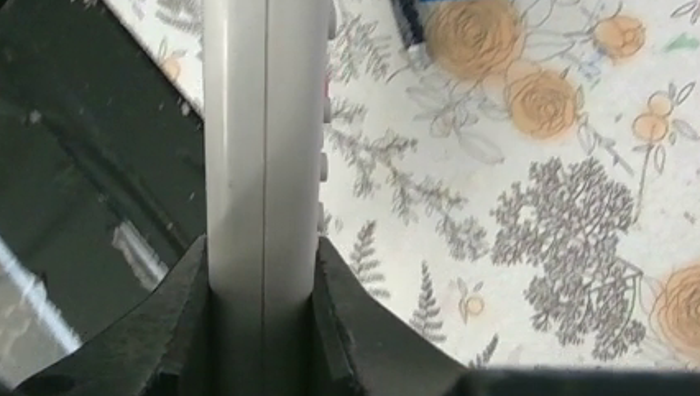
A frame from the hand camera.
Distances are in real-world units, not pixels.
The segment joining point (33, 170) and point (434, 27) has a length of 20.3 centimetres.
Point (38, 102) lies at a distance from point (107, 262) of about 8.6 centimetres.
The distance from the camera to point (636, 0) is 29.6 centimetres.
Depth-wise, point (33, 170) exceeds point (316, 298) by 22.8 centimetres.
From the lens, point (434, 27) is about 30.7 centimetres away.
